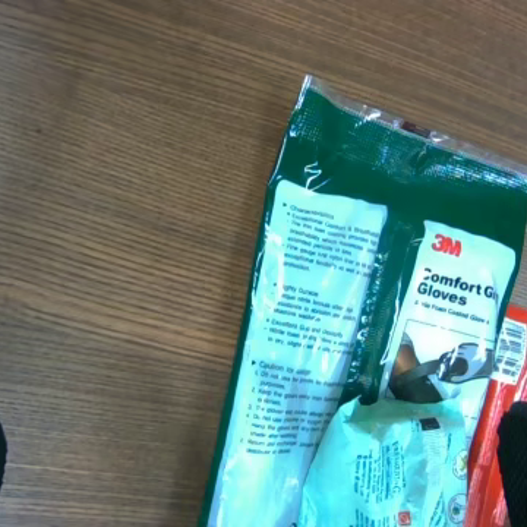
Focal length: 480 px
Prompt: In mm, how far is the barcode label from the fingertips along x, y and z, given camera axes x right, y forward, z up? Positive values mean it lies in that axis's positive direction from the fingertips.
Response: (131, 143, -2)

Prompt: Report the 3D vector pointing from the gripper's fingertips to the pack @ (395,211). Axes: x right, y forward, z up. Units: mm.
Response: (64, 117, 58)

